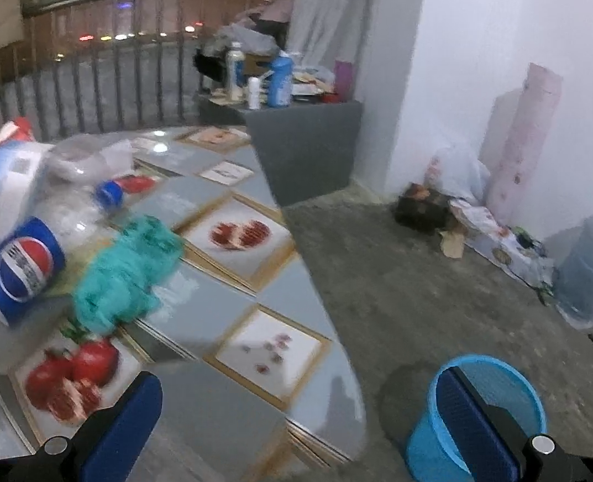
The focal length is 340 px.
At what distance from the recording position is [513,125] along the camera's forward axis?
1.173m

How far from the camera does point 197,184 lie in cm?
43.0

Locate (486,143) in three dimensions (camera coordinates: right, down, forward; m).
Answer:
(0.943, -0.513, 1.473)

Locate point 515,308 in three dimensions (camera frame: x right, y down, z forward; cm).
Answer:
(76.4, 21.2, 99.0)

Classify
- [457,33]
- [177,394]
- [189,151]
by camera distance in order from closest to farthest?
1. [177,394]
2. [189,151]
3. [457,33]

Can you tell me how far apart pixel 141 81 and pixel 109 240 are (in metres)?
2.277

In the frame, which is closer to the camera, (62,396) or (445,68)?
(62,396)

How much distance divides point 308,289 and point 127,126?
242.3 cm

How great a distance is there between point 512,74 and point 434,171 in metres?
0.678

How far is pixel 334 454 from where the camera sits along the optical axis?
18.0 cm

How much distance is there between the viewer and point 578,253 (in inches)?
36.96

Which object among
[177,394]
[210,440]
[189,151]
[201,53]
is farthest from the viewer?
[201,53]

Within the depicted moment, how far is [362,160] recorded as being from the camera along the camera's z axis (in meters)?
1.503

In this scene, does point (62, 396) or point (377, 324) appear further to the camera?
point (377, 324)

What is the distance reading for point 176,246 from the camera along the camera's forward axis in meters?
0.281

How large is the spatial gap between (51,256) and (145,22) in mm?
2372

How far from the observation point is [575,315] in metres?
0.945

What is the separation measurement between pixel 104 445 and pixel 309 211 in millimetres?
1293

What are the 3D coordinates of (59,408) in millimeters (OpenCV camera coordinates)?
(-161, 107, 167)

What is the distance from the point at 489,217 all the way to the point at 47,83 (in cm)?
280.1

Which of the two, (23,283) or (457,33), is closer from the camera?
(23,283)

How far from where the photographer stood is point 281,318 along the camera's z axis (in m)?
0.256

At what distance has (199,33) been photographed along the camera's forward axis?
2018 mm
